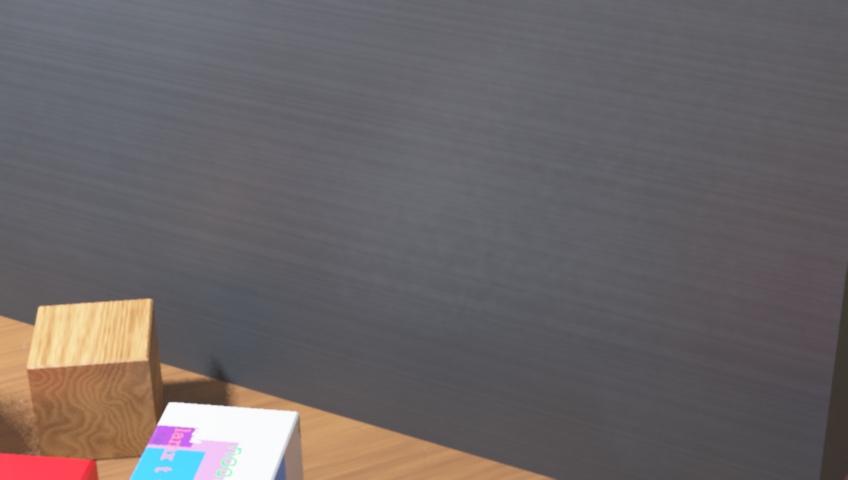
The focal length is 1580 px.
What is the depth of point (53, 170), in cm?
59.6
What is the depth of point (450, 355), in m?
0.54
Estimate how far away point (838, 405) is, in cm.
49.8
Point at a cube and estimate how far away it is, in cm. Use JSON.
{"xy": [95, 379], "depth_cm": 54.3}
